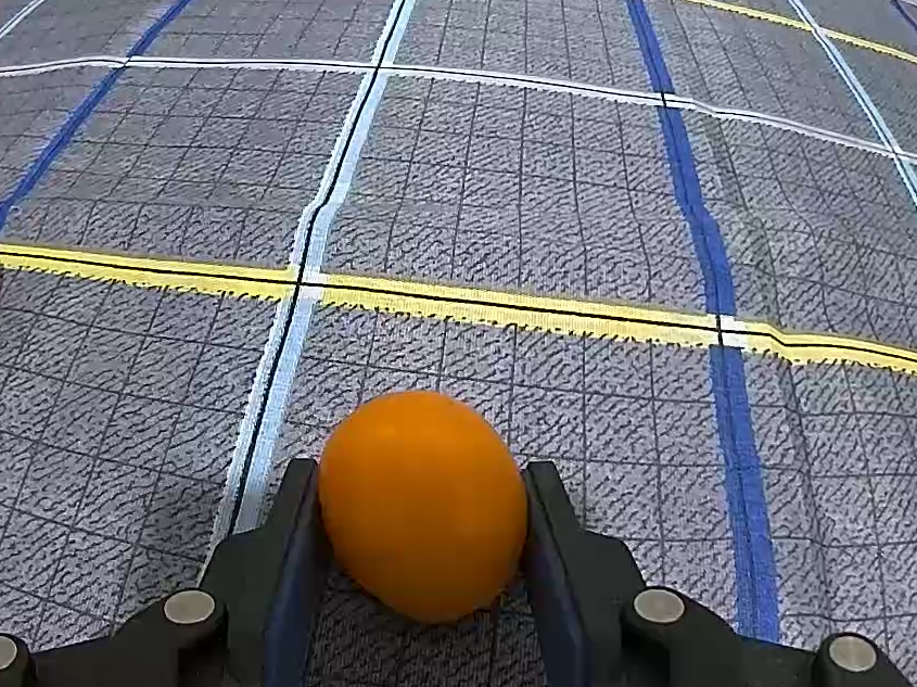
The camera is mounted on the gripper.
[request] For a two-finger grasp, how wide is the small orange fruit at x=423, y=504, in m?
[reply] 0.03
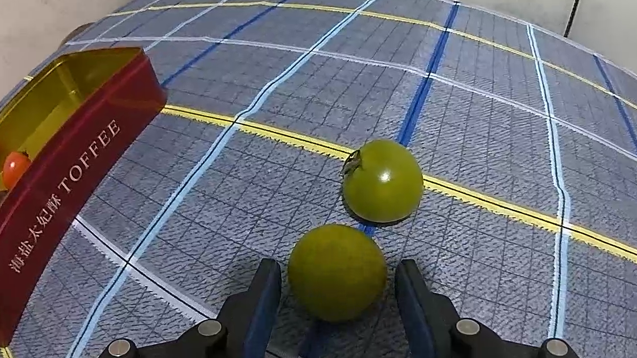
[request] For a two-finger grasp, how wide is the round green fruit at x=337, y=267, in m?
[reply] 0.03
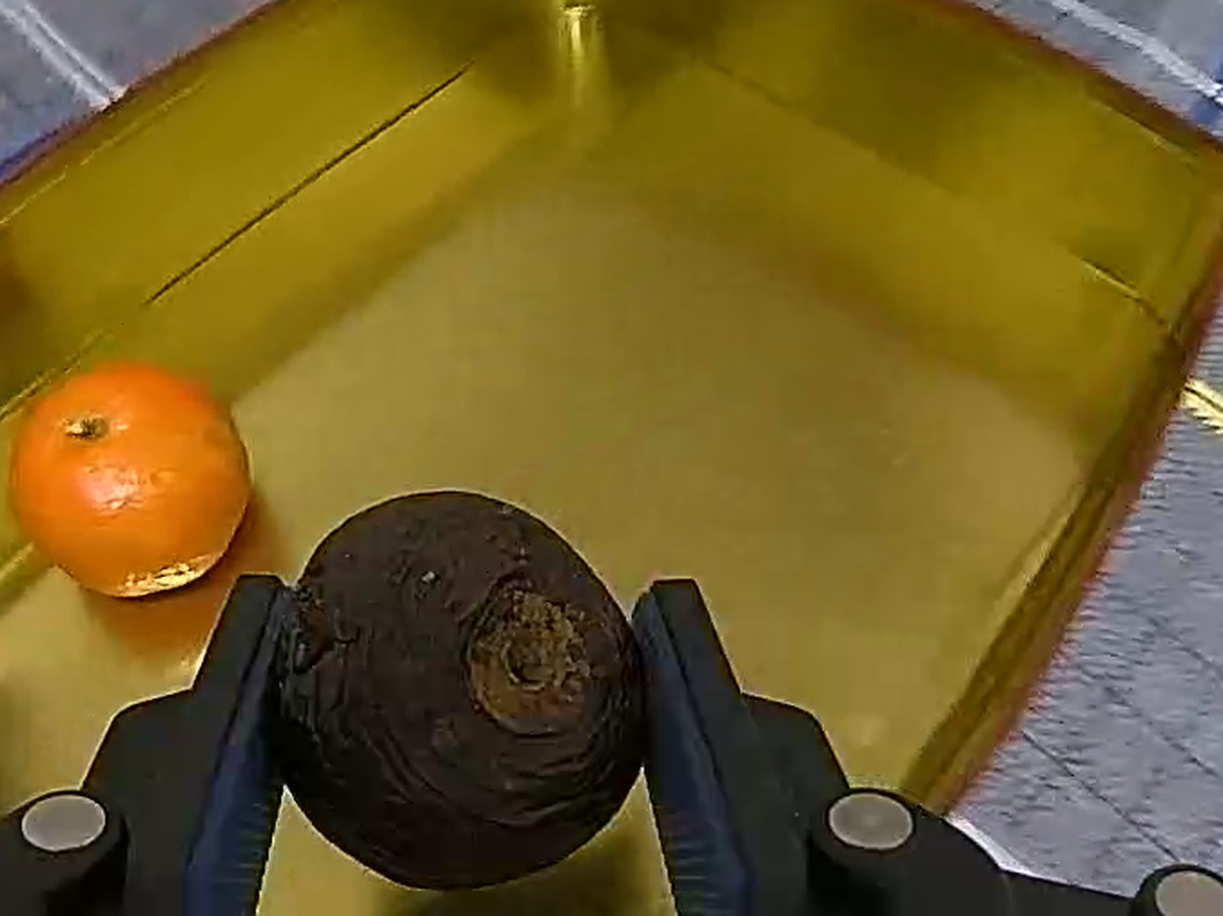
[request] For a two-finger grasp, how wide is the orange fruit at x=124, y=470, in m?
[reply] 0.04
